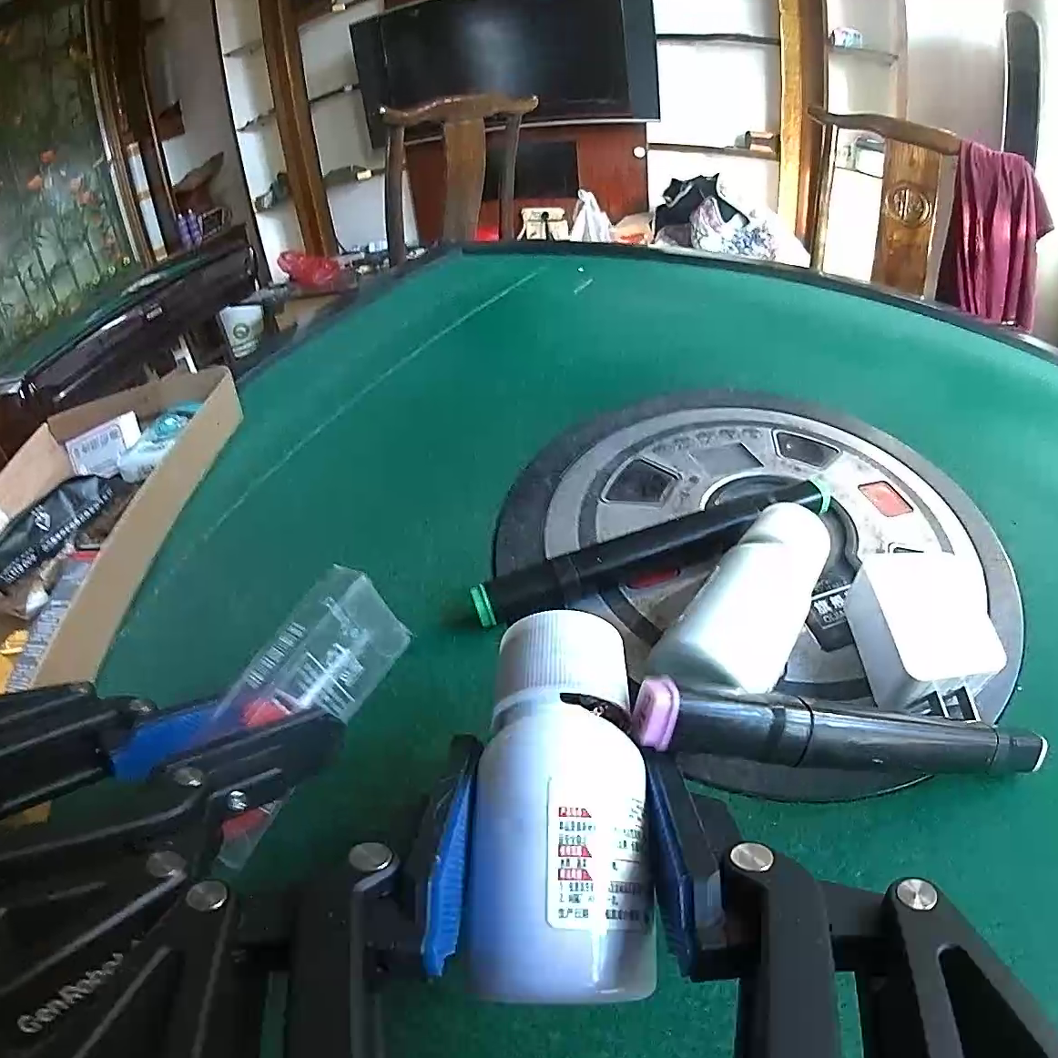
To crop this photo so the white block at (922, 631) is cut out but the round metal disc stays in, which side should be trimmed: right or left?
right
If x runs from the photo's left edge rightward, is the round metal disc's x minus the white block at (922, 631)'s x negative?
yes
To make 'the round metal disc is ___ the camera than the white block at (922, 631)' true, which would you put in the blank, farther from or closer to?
farther from
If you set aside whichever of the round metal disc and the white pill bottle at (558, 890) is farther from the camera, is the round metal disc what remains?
no
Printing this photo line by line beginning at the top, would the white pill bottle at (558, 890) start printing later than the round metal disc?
yes
